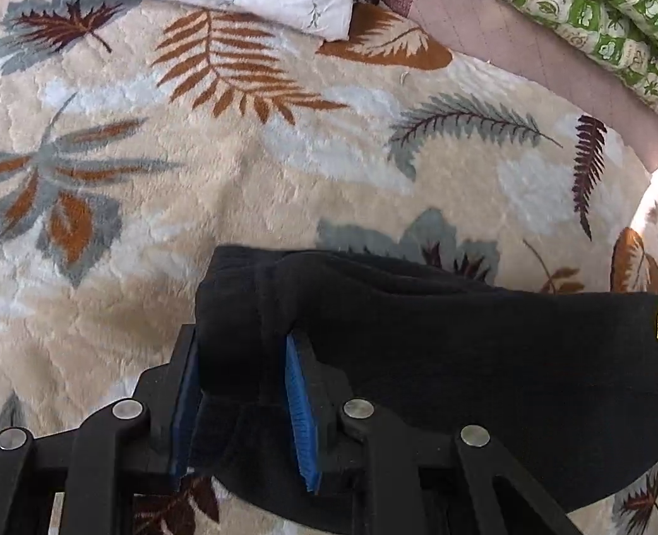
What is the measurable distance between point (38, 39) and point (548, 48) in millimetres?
557

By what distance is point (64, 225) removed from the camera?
0.189 meters

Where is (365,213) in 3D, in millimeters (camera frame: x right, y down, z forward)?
(25, -36, 260)

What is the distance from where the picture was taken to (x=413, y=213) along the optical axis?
27.3cm

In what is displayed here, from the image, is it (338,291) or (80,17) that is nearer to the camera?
(338,291)

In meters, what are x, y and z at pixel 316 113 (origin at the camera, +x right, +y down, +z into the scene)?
(-0.006, -0.116, 0.280)

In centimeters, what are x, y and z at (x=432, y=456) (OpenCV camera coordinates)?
(2.3, 3.9, 7.2)

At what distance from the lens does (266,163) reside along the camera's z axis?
0.815ft

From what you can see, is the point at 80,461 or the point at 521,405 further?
the point at 521,405

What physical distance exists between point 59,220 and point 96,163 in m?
0.046

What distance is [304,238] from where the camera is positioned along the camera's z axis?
9.43 inches

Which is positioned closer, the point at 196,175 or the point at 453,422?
the point at 453,422

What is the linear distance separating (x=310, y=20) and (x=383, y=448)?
0.329 metres

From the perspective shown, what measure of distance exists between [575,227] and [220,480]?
14.45 inches

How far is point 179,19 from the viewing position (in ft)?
0.890

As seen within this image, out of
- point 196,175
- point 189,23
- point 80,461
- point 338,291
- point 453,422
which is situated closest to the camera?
point 80,461

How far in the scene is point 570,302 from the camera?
19.8 centimetres

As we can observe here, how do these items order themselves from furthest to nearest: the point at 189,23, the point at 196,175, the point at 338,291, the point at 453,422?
the point at 189,23, the point at 196,175, the point at 453,422, the point at 338,291

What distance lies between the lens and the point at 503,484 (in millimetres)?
62

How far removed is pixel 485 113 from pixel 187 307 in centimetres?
33.4

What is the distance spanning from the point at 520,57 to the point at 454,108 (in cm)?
16.7

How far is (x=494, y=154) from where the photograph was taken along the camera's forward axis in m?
0.328

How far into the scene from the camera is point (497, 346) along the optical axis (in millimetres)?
168
